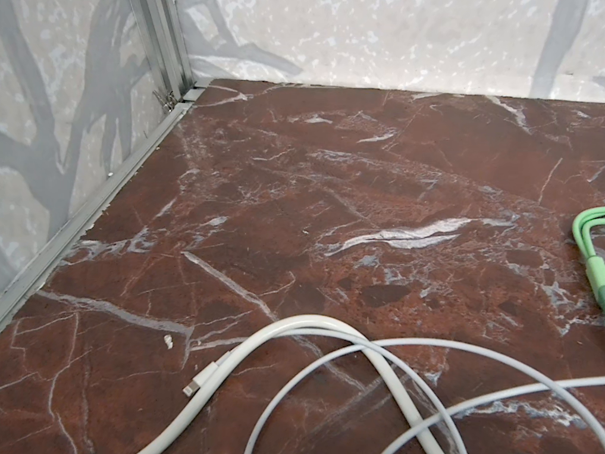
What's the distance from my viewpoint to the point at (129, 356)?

8.3 in

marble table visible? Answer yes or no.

yes

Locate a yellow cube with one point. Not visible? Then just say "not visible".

not visible

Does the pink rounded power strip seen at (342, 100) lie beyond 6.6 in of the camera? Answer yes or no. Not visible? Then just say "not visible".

not visible

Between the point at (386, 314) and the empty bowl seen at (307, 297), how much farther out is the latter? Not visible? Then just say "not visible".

not visible

